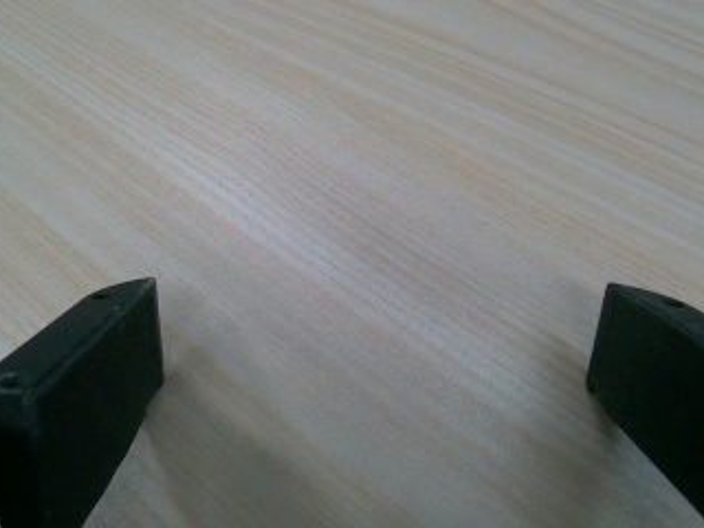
The z-distance from the camera to the surface at (150, 458) is 9 centimeters.
In this image, the depth of the surface at (575, 60) is roughly 15 centimeters.
The surface at (548, 152) is at a depth of 13 centimeters.
Taking depth into account, the surface at (150, 135) and the surface at (548, 152) are 11 centimeters apart.
The distance from the surface at (190, 214) to the surface at (150, 458) is 6 centimeters.
Of the pair the surface at (419, 368) and the surface at (685, 306), the one farther out is the surface at (419, 368).
Taking depth into account, the surface at (575, 60) and the surface at (419, 368) are 11 centimeters apart.
